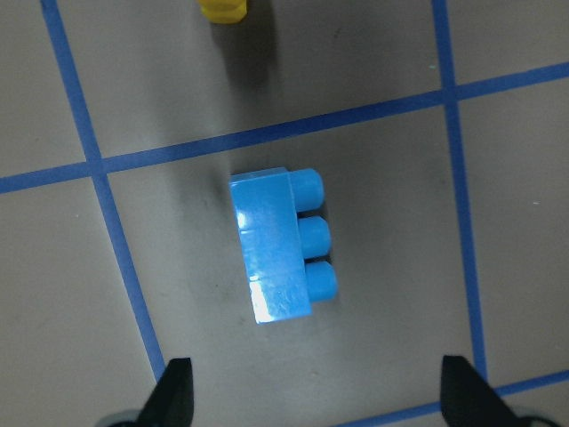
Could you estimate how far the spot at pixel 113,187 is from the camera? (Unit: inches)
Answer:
10.1
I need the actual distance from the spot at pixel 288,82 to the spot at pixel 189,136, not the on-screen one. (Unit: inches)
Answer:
2.7
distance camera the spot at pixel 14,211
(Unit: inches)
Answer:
10.2
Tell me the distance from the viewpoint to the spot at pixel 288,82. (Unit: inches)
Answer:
9.9
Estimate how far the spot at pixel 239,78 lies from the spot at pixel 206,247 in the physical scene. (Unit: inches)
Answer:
4.3
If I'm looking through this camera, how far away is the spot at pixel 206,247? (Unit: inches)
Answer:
10.7
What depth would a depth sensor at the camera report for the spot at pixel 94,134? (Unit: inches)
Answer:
9.9
